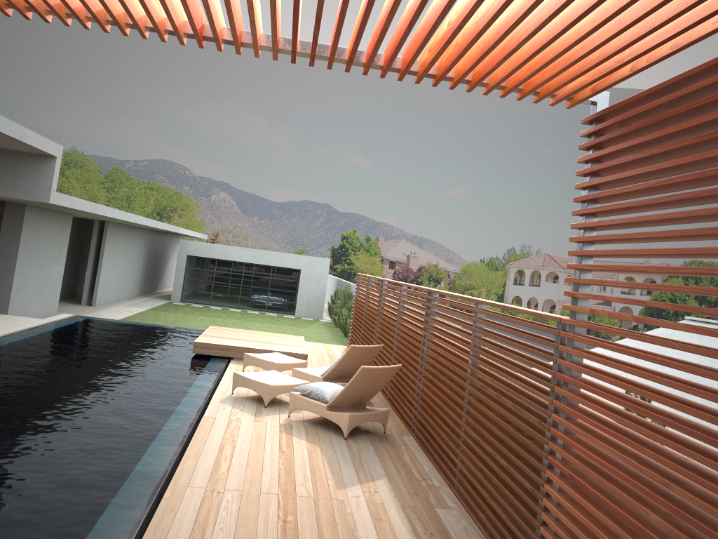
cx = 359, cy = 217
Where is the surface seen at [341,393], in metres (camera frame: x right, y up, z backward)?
(-0.20, -1.96, -6.92)

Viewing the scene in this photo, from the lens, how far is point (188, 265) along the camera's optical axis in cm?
2781

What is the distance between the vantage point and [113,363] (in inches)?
367

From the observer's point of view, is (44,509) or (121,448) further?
(121,448)

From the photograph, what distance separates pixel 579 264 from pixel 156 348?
355 inches

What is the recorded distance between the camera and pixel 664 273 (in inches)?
118

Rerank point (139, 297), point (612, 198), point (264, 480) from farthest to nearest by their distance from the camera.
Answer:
point (139, 297) → point (264, 480) → point (612, 198)

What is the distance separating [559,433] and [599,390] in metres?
0.54

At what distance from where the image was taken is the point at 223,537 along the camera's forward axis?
13.5ft

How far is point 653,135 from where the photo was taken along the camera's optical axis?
10.4 feet

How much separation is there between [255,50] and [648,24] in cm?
211

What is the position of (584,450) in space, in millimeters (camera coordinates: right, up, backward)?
(1247, -1286, -3427)

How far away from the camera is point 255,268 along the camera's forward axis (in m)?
28.2

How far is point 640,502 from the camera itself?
2905mm

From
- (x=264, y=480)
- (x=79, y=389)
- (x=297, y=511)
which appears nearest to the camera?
(x=297, y=511)

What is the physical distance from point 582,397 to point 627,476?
618mm

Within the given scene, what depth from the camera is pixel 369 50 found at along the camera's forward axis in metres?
3.62

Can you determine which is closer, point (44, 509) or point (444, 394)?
point (44, 509)

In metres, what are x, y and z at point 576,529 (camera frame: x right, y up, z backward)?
(1.19, -1.71, -3.40)

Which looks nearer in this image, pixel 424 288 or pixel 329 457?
pixel 329 457

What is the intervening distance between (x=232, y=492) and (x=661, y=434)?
337 centimetres

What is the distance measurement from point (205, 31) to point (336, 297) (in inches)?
949

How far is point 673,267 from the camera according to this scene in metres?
2.87
